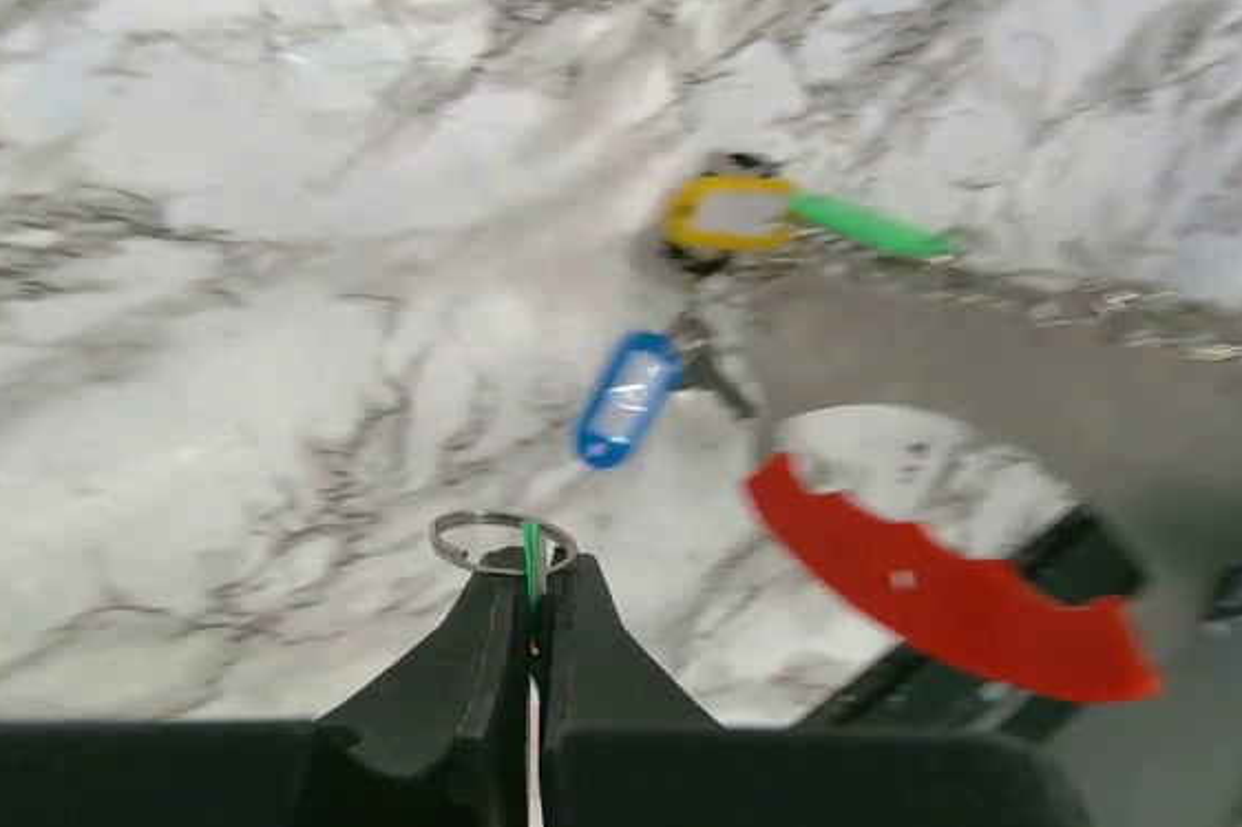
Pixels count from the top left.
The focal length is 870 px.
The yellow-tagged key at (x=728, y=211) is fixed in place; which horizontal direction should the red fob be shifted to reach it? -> left
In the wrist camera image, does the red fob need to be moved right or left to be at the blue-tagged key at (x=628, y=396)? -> left
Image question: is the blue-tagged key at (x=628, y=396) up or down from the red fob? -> up
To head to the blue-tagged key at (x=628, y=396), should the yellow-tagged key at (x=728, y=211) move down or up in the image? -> down
